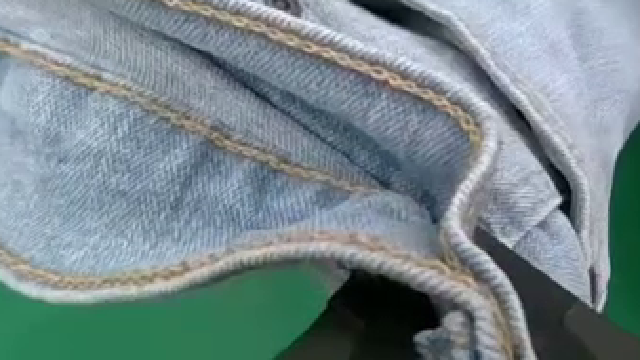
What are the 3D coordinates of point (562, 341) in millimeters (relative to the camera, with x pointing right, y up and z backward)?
(26, -17, -64)

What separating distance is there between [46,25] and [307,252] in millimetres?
59

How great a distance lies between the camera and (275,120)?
9.9 cm

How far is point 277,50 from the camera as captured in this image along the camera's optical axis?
9.3 centimetres

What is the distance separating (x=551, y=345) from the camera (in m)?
0.06

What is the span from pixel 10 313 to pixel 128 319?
7.5cm

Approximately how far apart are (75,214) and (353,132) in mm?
48

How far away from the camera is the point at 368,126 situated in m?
0.10

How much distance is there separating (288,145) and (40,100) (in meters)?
0.04

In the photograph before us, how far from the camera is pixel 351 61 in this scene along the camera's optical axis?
91 millimetres

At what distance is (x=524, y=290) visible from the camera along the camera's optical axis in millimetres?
77

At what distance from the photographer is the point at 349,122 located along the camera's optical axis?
97mm

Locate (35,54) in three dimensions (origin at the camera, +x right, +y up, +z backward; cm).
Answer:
(-4.7, 2.1, -10.4)

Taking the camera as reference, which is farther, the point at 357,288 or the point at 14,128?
the point at 14,128

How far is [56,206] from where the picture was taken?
106 mm

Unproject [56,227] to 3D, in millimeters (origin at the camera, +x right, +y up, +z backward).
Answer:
(-44, -8, -106)

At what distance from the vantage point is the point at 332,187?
98 mm

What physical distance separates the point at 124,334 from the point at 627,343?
1.274 ft
